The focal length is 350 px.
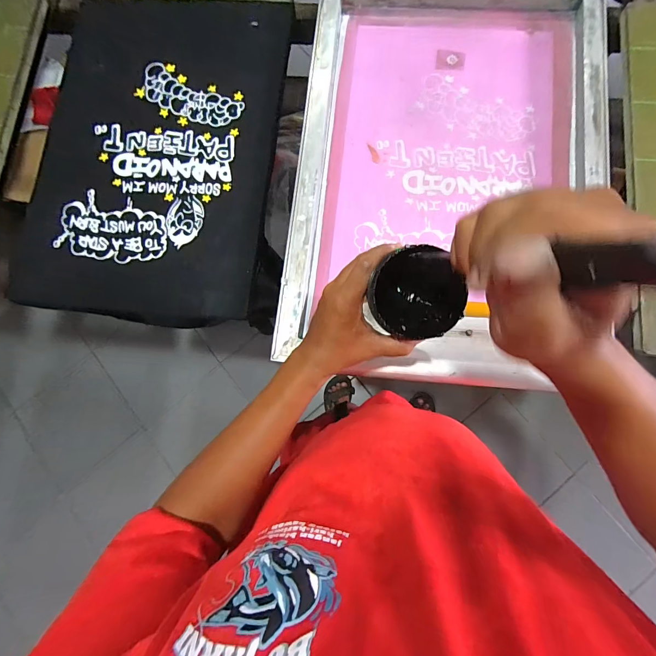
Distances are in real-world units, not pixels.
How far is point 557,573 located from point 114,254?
670mm

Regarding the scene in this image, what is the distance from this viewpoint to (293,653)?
168 mm

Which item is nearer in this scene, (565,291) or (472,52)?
(565,291)

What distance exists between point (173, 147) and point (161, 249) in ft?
0.58

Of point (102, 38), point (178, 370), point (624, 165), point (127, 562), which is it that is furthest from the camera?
point (178, 370)

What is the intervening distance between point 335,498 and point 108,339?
183.2 centimetres

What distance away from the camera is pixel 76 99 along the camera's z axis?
0.61 meters

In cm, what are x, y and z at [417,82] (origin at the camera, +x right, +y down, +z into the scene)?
(15.0, -41.2, 55.6)

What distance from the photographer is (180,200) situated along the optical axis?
22.95 inches

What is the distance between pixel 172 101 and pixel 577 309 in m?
0.71

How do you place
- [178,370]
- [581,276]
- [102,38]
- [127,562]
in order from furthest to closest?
[178,370], [102,38], [127,562], [581,276]

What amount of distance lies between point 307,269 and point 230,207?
0.17 m

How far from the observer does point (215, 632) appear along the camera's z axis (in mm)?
185

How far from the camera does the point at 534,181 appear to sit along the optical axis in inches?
20.18

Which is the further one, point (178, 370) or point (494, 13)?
point (178, 370)

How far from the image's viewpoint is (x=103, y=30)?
2.006 ft

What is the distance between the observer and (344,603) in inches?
7.50

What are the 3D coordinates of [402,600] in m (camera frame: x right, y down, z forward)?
(0.040, 0.144, 0.190)

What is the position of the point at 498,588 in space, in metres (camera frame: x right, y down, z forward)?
(0.096, 0.145, 0.195)

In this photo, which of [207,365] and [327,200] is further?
[207,365]

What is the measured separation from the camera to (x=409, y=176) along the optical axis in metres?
0.55

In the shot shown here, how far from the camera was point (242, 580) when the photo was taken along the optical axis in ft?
0.70

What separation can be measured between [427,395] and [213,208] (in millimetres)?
1077
